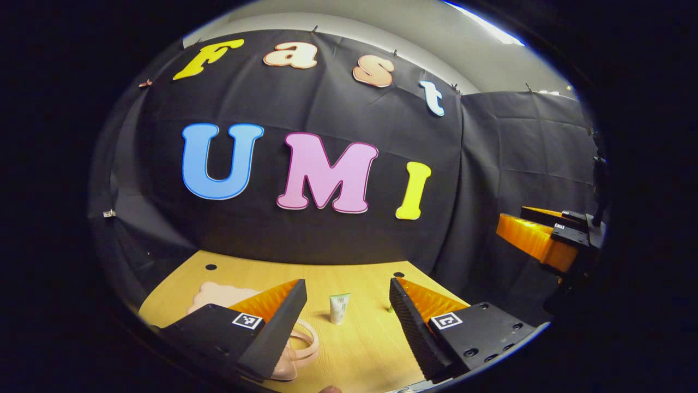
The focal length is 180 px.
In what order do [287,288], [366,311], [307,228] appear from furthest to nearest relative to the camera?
[307,228] → [366,311] → [287,288]

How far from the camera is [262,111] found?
20.76 inches

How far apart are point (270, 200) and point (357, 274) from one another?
498mm

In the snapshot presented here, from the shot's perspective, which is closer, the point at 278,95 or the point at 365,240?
the point at 278,95

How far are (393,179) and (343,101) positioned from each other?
43.9 cm

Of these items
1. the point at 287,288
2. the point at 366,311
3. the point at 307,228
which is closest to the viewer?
the point at 287,288

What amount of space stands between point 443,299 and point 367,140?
69.4 centimetres

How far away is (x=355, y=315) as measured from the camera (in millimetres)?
430

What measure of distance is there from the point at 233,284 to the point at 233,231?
0.795ft

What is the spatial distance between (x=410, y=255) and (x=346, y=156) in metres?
0.649

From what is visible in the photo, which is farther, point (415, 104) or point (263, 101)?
point (415, 104)

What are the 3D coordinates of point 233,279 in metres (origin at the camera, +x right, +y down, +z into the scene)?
(-0.426, 0.337, 0.477)

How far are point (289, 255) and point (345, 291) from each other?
28.3 centimetres

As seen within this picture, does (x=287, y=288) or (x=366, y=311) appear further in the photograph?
(x=366, y=311)

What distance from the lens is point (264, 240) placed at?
0.625 m

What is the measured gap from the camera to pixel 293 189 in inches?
24.48

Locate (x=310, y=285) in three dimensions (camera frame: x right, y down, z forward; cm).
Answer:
(-14.3, 36.4, 57.0)

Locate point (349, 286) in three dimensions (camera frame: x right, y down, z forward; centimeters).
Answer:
(0.2, 37.8, 58.9)

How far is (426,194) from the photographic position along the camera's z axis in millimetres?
812

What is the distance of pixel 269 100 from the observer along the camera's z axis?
527 mm

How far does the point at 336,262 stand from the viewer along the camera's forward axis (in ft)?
2.372

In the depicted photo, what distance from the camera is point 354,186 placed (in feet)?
2.234

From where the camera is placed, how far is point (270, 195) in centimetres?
60.0
